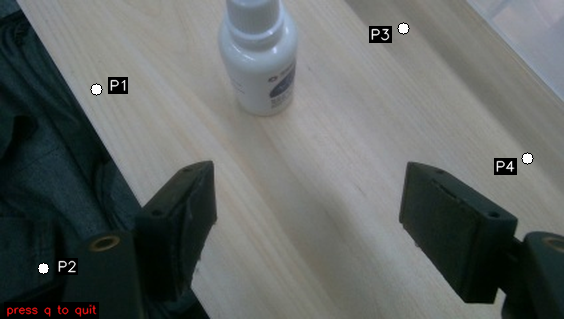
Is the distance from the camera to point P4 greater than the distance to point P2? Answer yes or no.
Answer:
no
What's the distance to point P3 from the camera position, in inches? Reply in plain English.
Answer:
I'd estimate 6.4 inches.
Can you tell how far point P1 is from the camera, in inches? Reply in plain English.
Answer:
6.0 inches, roughly.
